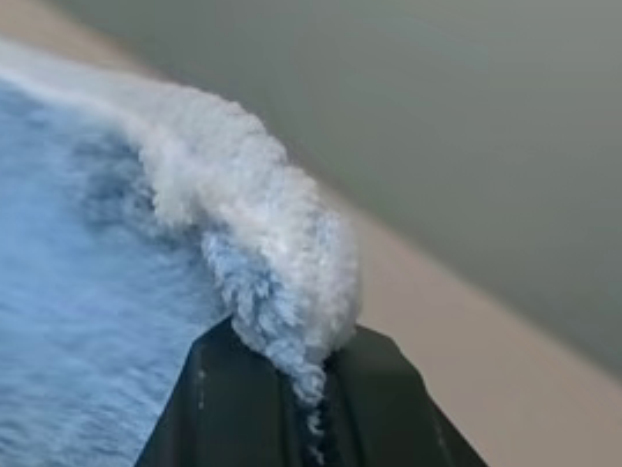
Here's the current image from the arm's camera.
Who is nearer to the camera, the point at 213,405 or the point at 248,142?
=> the point at 213,405
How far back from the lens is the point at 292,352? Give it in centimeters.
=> 8.1 centimeters
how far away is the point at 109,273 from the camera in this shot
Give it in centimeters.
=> 10.1 centimeters
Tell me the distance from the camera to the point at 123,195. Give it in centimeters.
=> 9.9 centimeters
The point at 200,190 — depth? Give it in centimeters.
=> 9.3 centimeters
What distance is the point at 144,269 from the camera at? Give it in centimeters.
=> 9.8 centimeters
